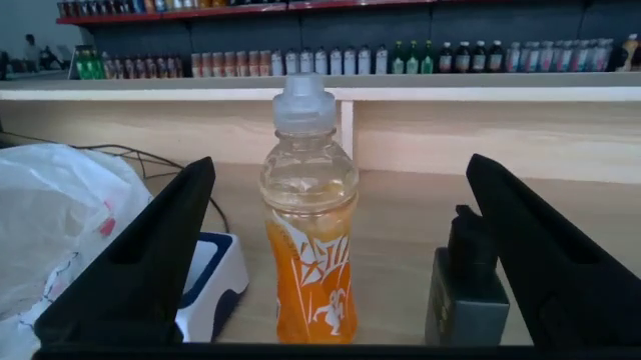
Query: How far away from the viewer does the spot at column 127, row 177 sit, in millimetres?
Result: 379
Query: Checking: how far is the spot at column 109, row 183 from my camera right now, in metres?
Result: 0.372
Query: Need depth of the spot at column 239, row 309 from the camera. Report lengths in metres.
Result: 0.359
